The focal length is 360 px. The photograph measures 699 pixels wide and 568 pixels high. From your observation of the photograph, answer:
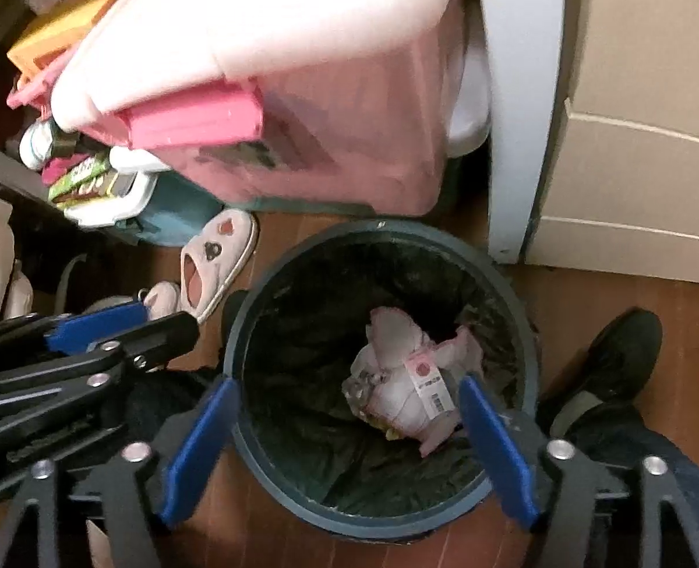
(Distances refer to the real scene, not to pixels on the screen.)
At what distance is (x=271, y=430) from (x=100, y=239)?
0.93 meters

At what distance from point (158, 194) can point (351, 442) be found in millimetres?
531

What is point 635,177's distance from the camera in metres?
0.23

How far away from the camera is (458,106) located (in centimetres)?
29.5

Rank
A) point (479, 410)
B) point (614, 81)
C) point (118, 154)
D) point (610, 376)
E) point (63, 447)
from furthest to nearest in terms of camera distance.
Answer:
point (118, 154) → point (610, 376) → point (614, 81) → point (479, 410) → point (63, 447)

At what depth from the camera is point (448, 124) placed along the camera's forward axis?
285mm

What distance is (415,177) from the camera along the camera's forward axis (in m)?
0.23

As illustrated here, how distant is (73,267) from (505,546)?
1.23 meters

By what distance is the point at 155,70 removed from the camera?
12.5 cm

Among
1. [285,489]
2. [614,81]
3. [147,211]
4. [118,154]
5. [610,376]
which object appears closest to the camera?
[614,81]

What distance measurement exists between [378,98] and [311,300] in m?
0.26

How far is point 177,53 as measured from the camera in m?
0.12

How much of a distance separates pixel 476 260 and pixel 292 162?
0.522 ft

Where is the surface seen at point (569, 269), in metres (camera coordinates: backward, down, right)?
(-0.512, -0.025, 0.363)

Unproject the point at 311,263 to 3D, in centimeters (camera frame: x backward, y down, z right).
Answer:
(-34.1, -1.9, -3.6)

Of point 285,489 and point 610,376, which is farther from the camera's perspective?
point 610,376

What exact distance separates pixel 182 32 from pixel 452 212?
0.52 m

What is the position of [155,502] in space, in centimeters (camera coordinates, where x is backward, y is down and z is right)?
(-6.0, 4.8, -4.3)

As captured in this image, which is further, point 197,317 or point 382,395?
point 197,317

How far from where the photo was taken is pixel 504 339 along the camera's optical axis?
27.8 cm

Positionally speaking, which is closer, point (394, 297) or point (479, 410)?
point (479, 410)

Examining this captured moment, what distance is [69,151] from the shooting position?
41.1 cm

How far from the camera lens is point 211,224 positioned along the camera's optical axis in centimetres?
72.0
